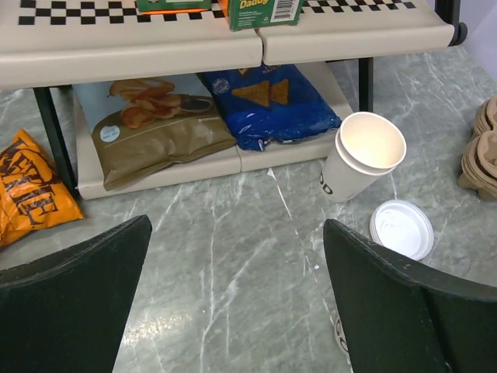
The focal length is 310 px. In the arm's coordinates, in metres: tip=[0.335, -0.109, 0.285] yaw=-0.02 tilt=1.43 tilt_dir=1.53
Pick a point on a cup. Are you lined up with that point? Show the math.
Cup: pixel (368, 151)
Where the gripper would land if lowered straight down: (213, 314)
Offset right in the image ≈ 0.192 m
Offset up in the image ≈ 0.197 m
Image right, in the arm's axes = (cos(yaw), sin(yaw)) = (cos(-0.02), sin(-0.02)) = (1.000, -0.020)
Image up, in the arm's axes = (-sin(yaw), cos(yaw)) = (0.020, 1.000)
Move = offset right × image right + offset up × image up = 0.192 × (1.000, -0.020) + 0.197 × (0.020, 1.000) = (0.196, 0.193) m
Goal = tip + move = (0.335, -0.109) + (0.196, 0.193) = (0.531, 0.084) m
Distance to move = √(0.196² + 0.193²) = 0.275 m
Lined up (within 0.02 m)? 0.275 ≥ 0.02, so no
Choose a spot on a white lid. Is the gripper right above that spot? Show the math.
White lid: pixel (401, 228)
Where the gripper would land if lowered straight down: (213, 314)
Offset right in the image ≈ 0.273 m
Offset up in the image ≈ 0.125 m
Image right, in the arm's axes = (cos(yaw), sin(yaw)) = (cos(-0.02), sin(-0.02)) = (1.000, -0.020)
Image up, in the arm's axes = (-sin(yaw), cos(yaw)) = (0.020, 1.000)
Move = offset right × image right + offset up × image up = 0.273 × (1.000, -0.020) + 0.125 × (0.020, 1.000) = (0.276, 0.120) m
Goal = tip + move = (0.335, -0.109) + (0.276, 0.120) = (0.611, 0.011) m
Distance to move = √(0.276² + 0.120²) = 0.301 m
Lined up (within 0.02 m)? 0.301 ≥ 0.02, so no
